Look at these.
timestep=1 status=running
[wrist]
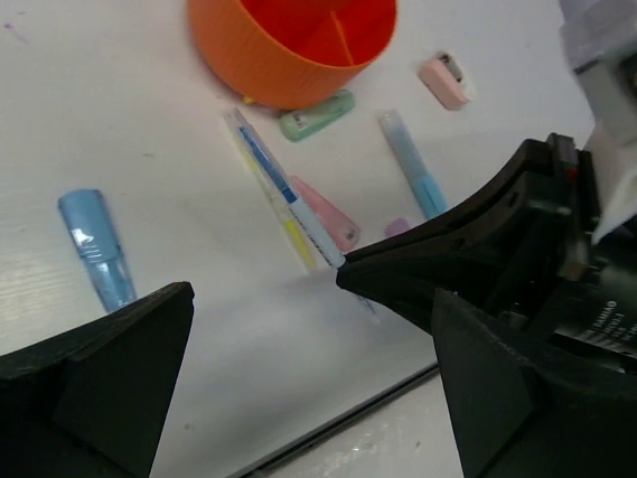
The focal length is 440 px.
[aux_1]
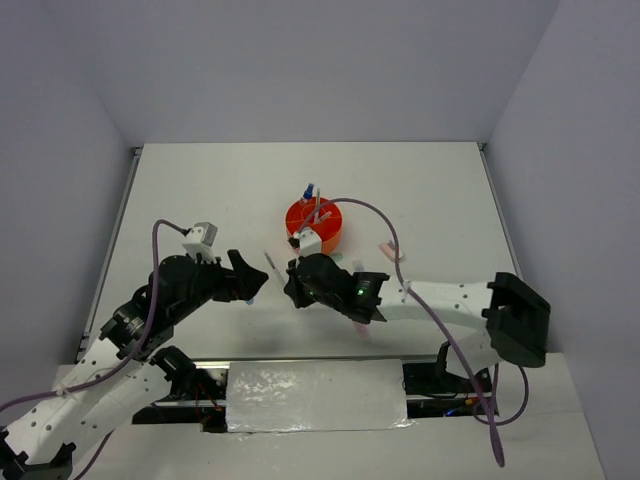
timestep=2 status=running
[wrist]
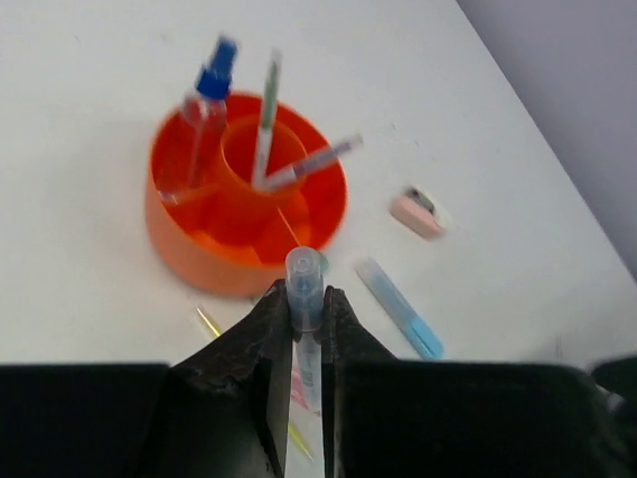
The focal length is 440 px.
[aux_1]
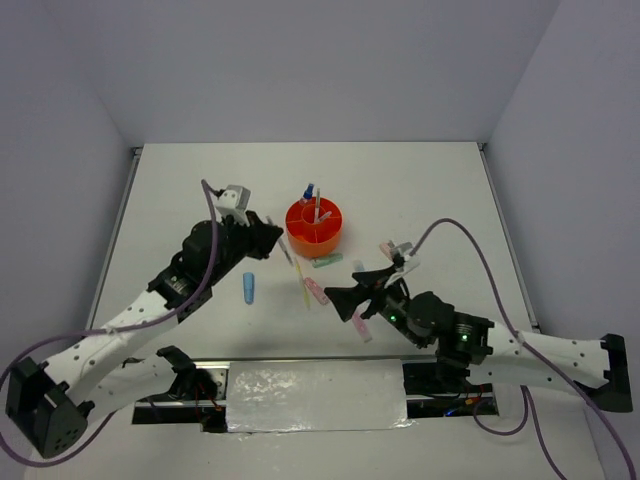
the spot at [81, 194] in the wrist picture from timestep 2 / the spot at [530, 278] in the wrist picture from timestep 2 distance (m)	0.496
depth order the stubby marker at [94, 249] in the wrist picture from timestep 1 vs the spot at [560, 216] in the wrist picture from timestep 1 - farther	stubby marker at [94, 249] in the wrist picture from timestep 1
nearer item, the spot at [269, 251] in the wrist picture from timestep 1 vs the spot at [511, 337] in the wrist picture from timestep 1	spot at [511, 337] in the wrist picture from timestep 1
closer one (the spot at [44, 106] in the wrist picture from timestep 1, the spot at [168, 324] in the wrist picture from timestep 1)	spot at [168, 324] in the wrist picture from timestep 1
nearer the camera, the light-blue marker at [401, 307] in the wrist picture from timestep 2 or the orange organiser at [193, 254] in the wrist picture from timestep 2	orange organiser
